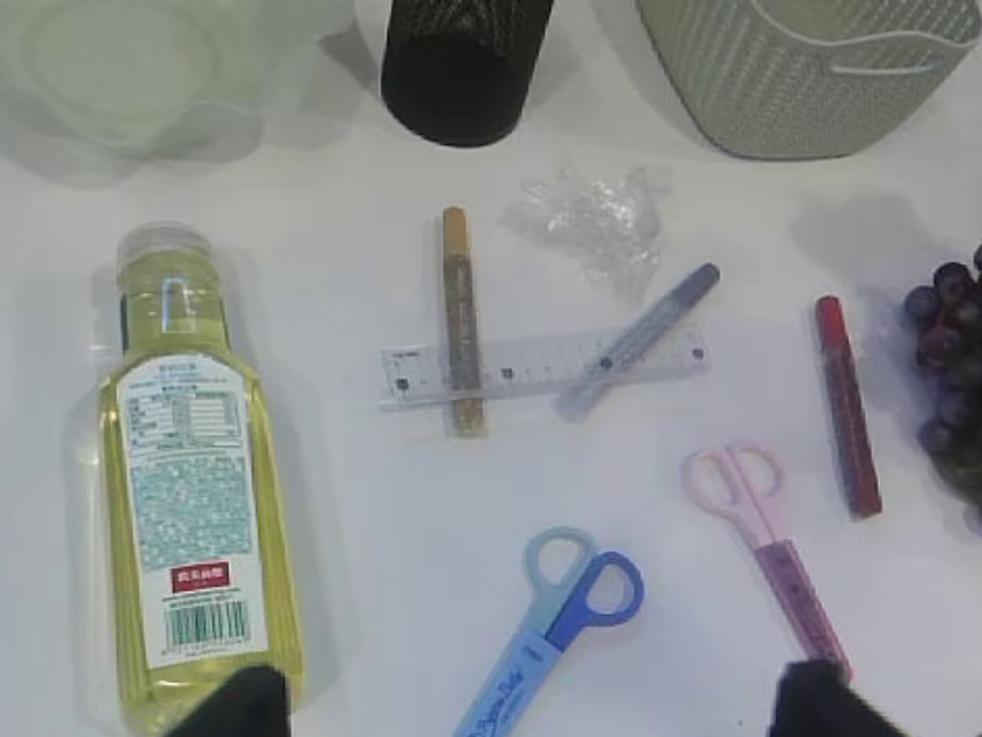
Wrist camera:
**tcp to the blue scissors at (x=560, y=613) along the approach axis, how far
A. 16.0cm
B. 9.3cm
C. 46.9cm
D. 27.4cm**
D

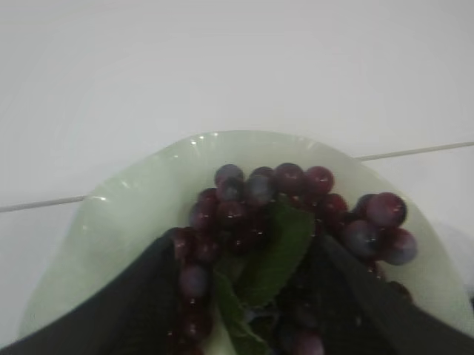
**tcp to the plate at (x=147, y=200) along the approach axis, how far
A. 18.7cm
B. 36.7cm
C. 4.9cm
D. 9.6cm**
D

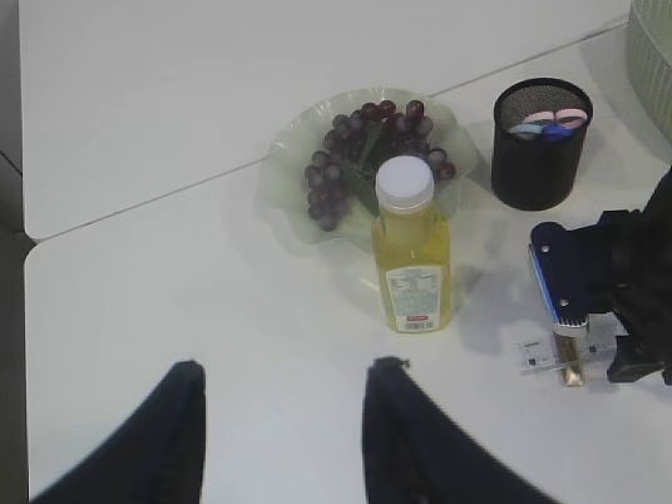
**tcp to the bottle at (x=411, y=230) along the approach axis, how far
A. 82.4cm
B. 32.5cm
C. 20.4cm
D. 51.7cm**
B

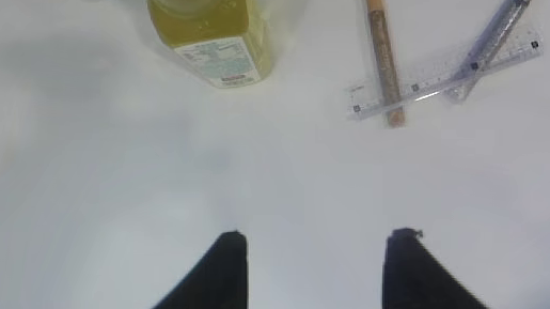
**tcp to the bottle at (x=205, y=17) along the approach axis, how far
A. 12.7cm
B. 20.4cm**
B

